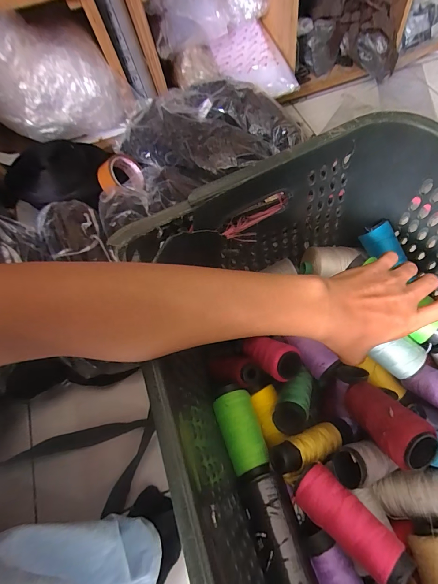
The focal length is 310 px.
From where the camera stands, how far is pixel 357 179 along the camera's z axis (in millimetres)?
372

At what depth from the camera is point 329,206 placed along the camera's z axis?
1.306 ft

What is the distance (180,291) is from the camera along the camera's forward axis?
8.80 inches

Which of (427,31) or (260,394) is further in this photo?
(427,31)

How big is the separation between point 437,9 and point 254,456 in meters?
1.201

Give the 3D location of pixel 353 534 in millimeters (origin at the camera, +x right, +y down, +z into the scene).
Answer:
(130, 229, 273)

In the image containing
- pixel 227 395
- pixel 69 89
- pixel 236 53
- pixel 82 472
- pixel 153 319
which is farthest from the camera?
pixel 236 53

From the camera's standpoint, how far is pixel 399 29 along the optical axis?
752 mm

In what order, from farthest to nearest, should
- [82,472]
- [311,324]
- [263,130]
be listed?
1. [263,130]
2. [82,472]
3. [311,324]

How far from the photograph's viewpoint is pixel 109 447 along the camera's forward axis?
0.546 metres

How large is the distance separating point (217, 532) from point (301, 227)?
351 millimetres

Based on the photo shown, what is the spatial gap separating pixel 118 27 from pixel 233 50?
0.282m

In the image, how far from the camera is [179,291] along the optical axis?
0.224 meters

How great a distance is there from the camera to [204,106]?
0.659m

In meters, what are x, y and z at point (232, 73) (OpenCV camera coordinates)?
(0.044, -0.541, 0.755)

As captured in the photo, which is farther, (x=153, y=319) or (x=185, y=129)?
(x=185, y=129)

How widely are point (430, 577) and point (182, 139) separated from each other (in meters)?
0.762

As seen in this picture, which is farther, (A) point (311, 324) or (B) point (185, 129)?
(B) point (185, 129)

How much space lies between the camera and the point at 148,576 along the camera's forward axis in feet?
1.363

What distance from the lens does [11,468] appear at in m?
0.551

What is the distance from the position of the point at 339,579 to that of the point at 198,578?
20.7cm

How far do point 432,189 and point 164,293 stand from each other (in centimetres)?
33.6

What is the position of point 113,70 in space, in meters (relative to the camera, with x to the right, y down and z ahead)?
(-0.227, -0.498, 0.726)
